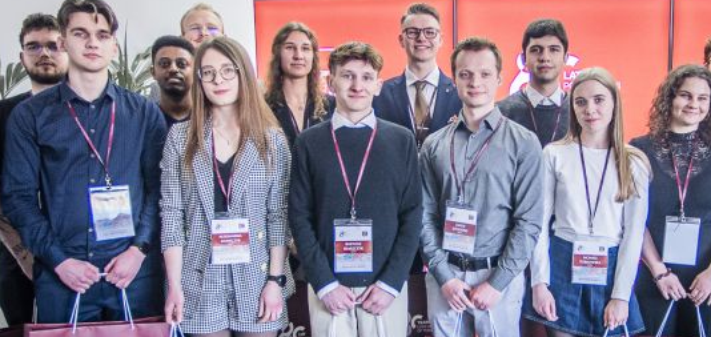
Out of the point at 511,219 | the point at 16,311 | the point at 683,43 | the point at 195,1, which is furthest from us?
the point at 195,1

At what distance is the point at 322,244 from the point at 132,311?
2.57ft

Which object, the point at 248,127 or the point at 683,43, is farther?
the point at 683,43

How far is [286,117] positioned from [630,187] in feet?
4.78

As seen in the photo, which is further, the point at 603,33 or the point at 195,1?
the point at 195,1

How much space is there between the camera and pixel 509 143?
232cm

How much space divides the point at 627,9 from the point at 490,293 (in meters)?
2.30

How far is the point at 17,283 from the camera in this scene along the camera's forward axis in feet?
9.86

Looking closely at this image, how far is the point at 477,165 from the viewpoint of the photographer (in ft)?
7.61

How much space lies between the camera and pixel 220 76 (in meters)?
2.36

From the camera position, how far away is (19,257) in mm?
2869

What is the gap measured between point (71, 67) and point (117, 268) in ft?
2.41

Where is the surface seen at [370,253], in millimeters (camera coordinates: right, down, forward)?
(62, 296, 2249)

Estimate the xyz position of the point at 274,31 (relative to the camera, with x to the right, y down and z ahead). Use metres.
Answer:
(-0.46, -0.82, 4.23)

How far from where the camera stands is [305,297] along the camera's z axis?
2971mm

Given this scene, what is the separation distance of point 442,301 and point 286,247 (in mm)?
596

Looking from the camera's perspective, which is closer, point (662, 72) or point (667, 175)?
point (667, 175)

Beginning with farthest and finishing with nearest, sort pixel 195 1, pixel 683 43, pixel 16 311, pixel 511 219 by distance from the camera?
pixel 195 1 → pixel 683 43 → pixel 16 311 → pixel 511 219

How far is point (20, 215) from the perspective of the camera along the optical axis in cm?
244

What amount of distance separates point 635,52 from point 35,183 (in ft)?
10.1

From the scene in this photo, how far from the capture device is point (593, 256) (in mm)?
2272

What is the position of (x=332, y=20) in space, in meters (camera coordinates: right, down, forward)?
(-0.11, -0.87, 4.09)

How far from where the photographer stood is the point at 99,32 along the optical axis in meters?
2.53
